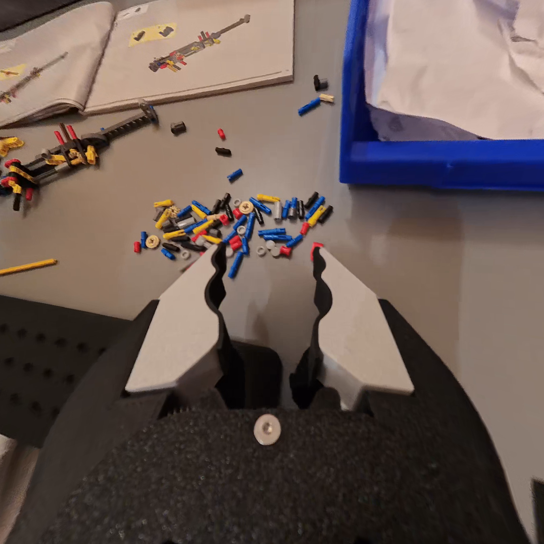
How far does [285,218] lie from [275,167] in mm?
57

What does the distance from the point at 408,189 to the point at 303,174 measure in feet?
0.292

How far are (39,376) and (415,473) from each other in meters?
0.254

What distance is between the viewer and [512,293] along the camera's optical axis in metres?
0.155

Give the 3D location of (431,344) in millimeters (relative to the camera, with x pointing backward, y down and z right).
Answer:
(-156, 49, 109)

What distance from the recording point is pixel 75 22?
0.333 m

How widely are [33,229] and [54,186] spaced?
5.5 centimetres

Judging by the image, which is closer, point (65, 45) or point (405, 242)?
point (405, 242)

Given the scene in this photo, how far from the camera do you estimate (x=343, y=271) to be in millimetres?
108

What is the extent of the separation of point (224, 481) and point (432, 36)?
0.798 feet

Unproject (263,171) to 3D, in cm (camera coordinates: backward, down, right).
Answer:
(-22.0, -9.7, -0.8)

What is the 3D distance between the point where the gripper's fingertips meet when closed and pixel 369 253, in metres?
0.083

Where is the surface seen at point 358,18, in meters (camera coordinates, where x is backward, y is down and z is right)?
(-0.115, -0.128, 0.043)

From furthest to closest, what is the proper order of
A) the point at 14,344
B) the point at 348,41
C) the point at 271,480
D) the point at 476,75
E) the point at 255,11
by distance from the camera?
the point at 255,11 > the point at 14,344 > the point at 476,75 > the point at 348,41 > the point at 271,480

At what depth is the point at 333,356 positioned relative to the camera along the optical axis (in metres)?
0.069

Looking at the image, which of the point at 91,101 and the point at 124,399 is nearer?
the point at 124,399

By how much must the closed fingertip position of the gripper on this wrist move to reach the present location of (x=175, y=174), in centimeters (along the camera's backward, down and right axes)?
(-8.7, -8.7, -10.0)

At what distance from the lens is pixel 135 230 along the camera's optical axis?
0.748ft

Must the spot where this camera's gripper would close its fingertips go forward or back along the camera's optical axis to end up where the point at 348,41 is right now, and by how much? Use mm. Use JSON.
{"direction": "back", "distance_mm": 44}

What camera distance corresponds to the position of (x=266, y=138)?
23.0 centimetres

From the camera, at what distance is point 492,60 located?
152mm

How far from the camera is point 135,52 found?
30.3cm

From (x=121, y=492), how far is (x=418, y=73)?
8.72 inches

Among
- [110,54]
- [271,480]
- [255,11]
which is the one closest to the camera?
[271,480]

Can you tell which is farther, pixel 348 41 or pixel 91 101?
pixel 91 101

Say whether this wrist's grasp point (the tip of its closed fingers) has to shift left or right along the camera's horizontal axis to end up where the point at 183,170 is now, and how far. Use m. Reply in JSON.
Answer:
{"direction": "left", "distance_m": 0.091}

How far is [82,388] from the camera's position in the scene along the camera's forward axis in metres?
0.061
